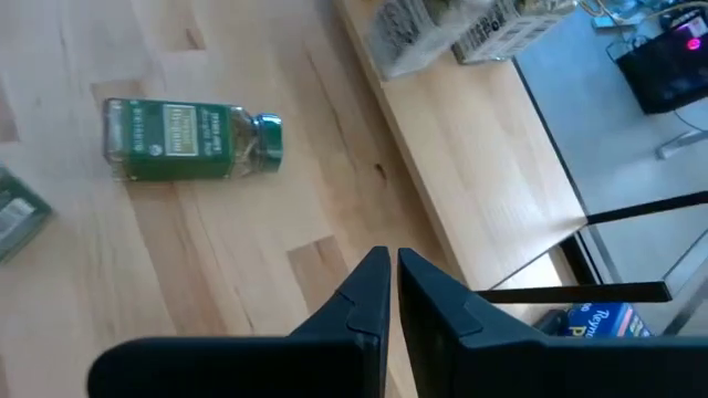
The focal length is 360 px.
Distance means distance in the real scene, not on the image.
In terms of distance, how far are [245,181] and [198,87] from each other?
3.32 inches

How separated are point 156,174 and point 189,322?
10.1 cm

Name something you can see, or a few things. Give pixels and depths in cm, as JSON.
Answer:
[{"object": "green-labelled jar", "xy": [189, 139], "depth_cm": 22.7}]

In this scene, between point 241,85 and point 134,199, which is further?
point 241,85

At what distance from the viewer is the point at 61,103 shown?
23.7cm

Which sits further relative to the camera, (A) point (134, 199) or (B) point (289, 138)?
(B) point (289, 138)

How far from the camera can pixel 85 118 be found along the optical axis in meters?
0.241

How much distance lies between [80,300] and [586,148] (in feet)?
7.710

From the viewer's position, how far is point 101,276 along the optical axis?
0.222 m

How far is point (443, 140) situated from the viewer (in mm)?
327

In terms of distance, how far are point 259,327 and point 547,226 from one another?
28.8cm

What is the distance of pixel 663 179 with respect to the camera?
2359mm

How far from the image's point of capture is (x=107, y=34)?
263 mm

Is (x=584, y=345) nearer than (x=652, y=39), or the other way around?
(x=584, y=345)

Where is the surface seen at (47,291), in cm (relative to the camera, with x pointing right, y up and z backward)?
(-18.5, -5.3, -20.9)

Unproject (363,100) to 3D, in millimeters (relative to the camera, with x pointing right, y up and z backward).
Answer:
(3, 101, -356)

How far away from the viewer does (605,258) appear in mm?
1859

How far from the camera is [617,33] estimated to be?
2625mm
